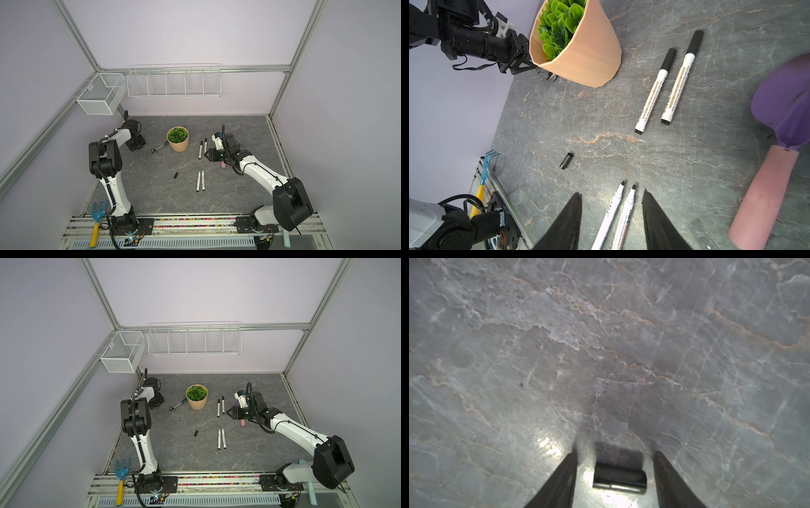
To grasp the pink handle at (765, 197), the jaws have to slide right.
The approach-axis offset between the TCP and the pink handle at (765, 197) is 2 cm.
